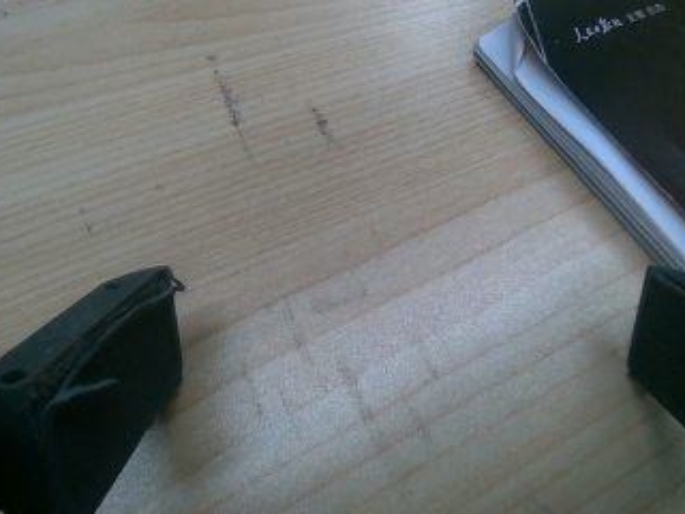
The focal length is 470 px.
1. What distance separates the book near (673,118) from the spot at pixel (478,148) in centimeters?
Approximately 4.8cm.
2. For this image, determine the depth of the book near (673,118). [centimeters]
The depth is 11.4cm.
3. How much distance lies between the spot at pixel (472,444) and the spot at pixel (148,320), point to point in centimeters?
6.5cm or so.
4. distance the spot at pixel (557,350) and the spot at pixel (557,324)
[centimeters]
Estimated: 0.6cm.
5. Find the distance between the spot at pixel (557,324) and the camera. [centimeters]
I'd estimate 10.1cm.
